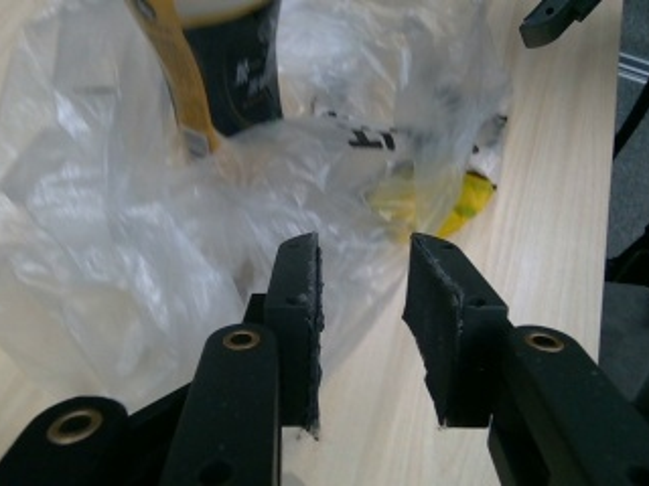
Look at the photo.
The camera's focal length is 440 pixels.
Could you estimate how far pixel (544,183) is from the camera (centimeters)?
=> 26.5 centimeters.
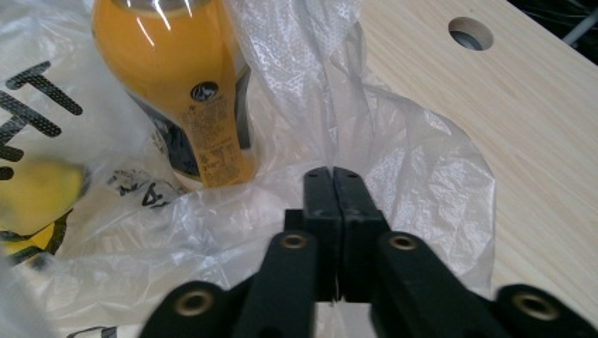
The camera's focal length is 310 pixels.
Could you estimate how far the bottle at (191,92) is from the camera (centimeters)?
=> 11.2 centimeters.
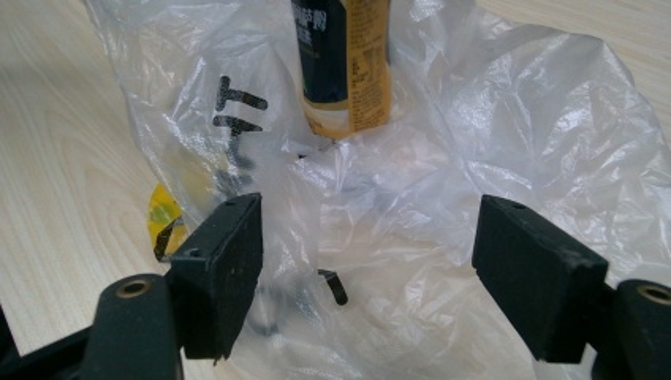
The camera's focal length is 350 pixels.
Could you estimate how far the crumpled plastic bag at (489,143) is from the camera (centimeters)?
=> 18.5 centimeters.
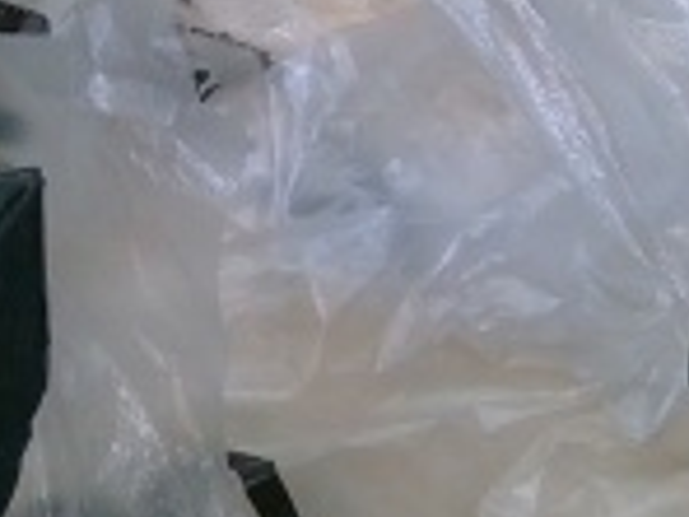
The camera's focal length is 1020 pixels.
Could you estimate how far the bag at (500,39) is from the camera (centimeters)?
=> 19.2 centimeters.
